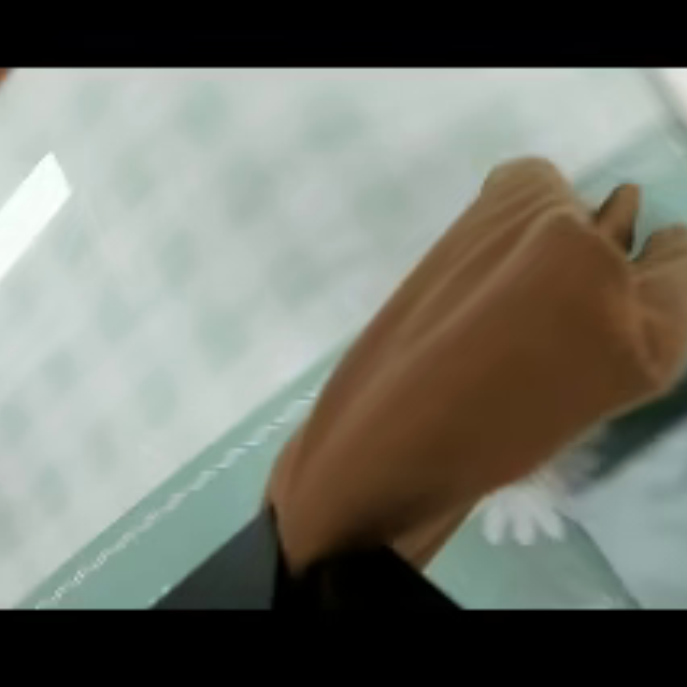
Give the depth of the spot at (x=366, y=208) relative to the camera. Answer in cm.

53.7

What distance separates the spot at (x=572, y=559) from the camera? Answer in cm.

49.9

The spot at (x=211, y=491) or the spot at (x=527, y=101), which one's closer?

spot at (x=527, y=101)

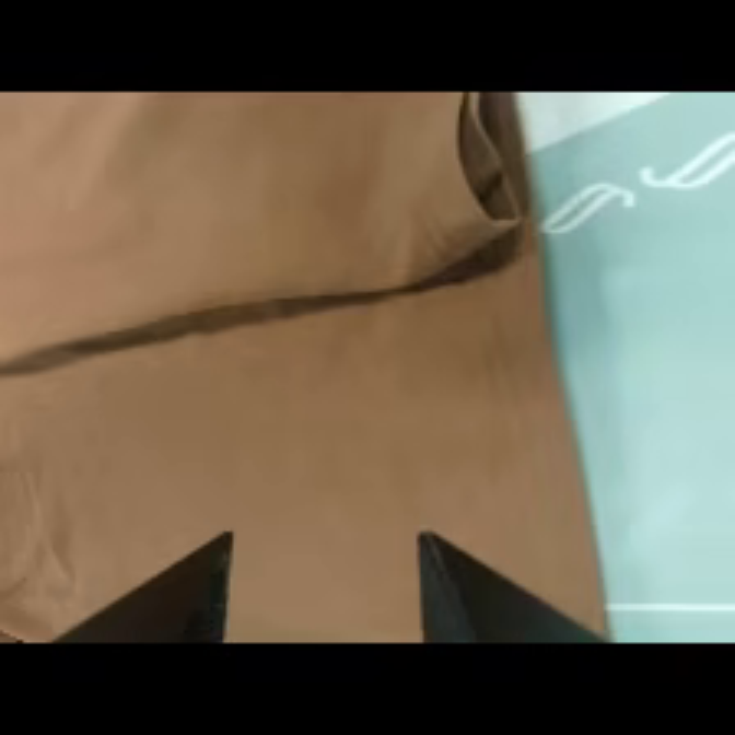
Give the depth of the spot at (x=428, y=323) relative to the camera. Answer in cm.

24.8

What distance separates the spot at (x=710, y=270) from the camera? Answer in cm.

19.1

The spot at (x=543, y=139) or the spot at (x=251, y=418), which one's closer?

spot at (x=543, y=139)

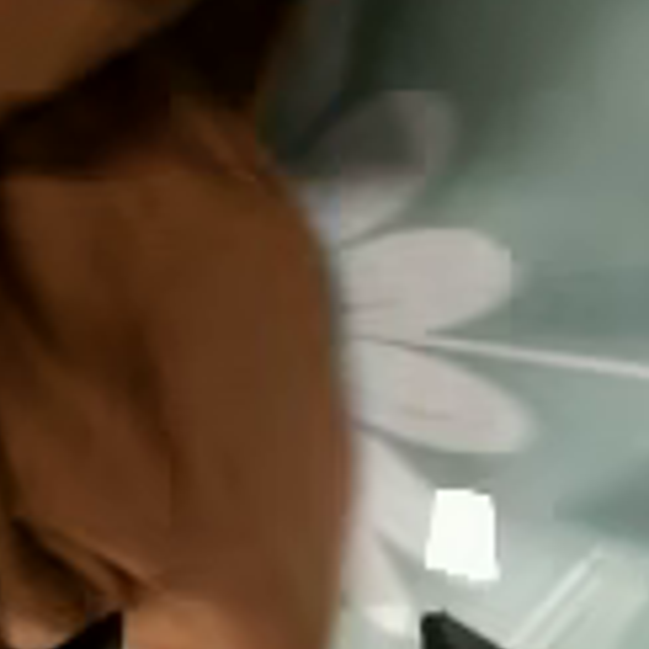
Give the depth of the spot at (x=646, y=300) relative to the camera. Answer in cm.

15.5

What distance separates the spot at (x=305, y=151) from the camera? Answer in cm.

17.8

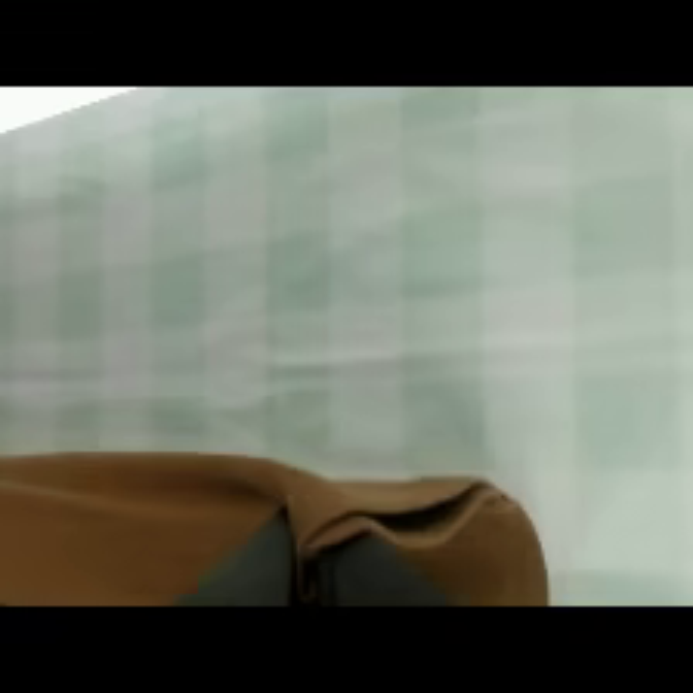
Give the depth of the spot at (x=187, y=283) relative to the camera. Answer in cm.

41.4

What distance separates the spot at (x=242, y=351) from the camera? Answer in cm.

39.3

